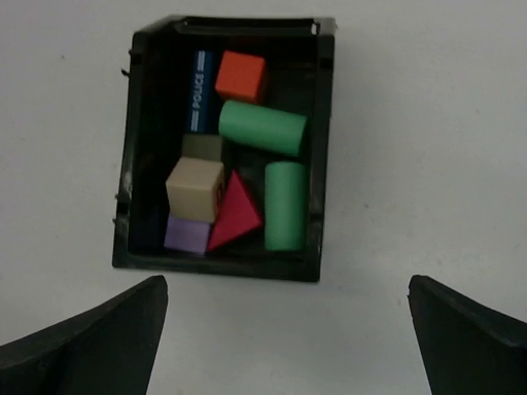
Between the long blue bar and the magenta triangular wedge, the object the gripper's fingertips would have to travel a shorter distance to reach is the magenta triangular wedge.
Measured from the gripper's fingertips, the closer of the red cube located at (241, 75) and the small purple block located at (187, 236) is the small purple block.
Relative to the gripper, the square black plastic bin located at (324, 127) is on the right.
